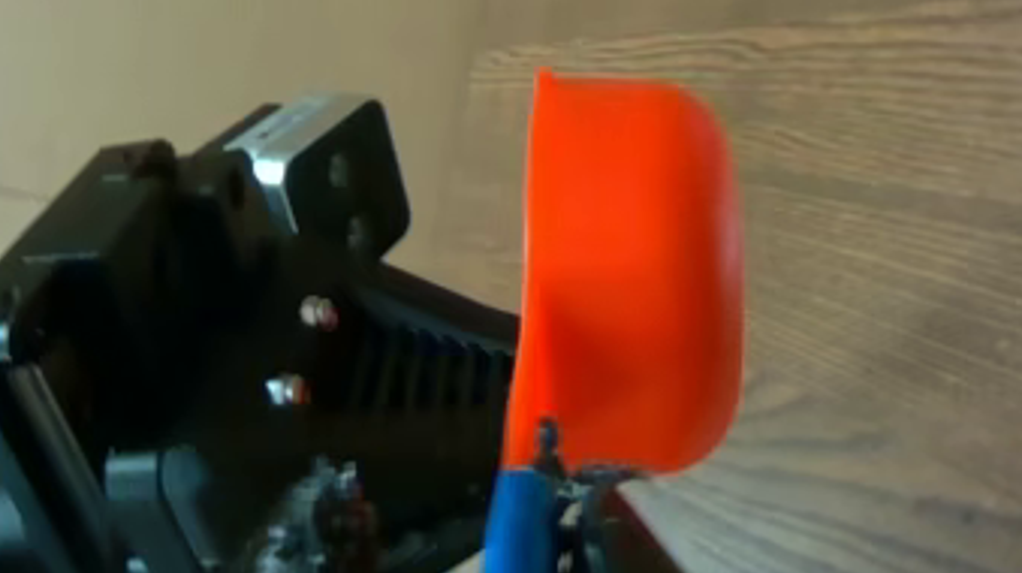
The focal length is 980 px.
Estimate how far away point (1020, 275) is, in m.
0.318
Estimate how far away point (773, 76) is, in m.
0.472
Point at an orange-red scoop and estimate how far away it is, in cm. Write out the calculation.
Location: (628, 330)
Edge pixels: (618, 463), (649, 84)
Size in the image = √((649 - 618)² + (463 - 84)²) = 380 px
Actual size ≈ 5.8 cm
Depth = focal length × actual size / size in the image = 980 × 5.8 / 380 = 15.0 cm
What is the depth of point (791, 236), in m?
0.435
